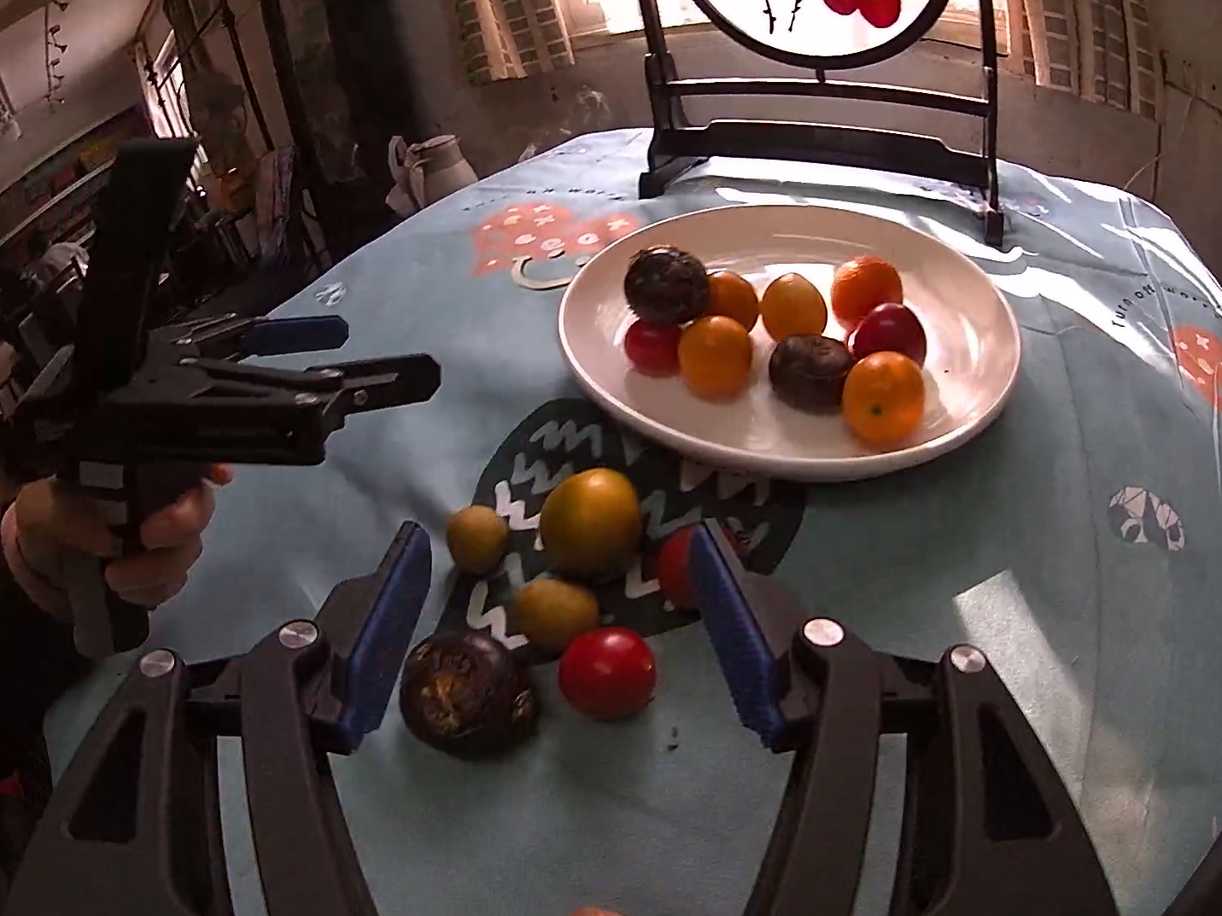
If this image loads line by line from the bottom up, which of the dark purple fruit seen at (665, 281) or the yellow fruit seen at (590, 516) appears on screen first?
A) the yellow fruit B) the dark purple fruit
A
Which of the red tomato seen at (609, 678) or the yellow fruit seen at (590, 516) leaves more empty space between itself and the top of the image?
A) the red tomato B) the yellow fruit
A
